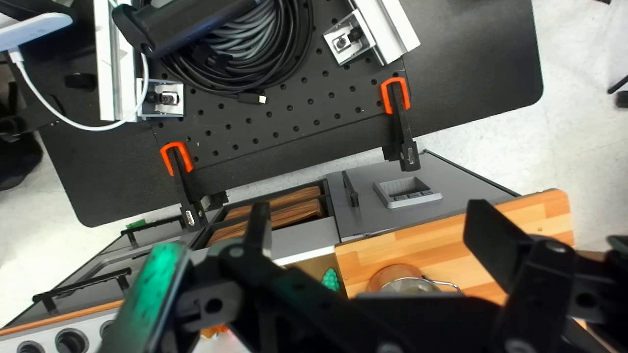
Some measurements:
From where the picture was taken, the surface at 109,234 is about 124.7 cm away.
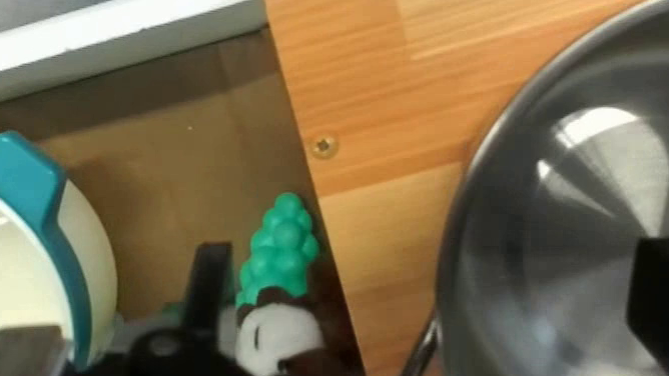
From where the picture was taken, the surface at 527,72 is about 22.1 cm away.
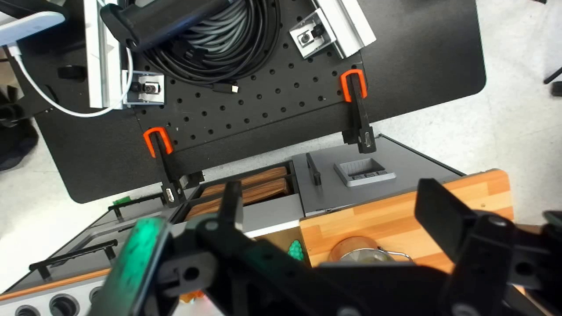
From where the picture was taken, the surface at 116,34 is about 36.8 cm away.
